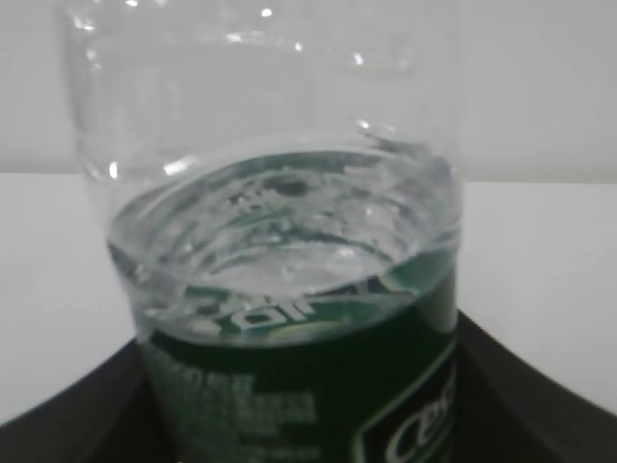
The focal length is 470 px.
distance camera the point at (x=523, y=229) Approx. 22.9 centimetres
Depth check: which is nearer the camera, the point at (x=462, y=176) or the point at (x=12, y=35)? The point at (x=462, y=176)
Are the camera and the point at (x=477, y=104) separated by more than 20 centimetres? Yes
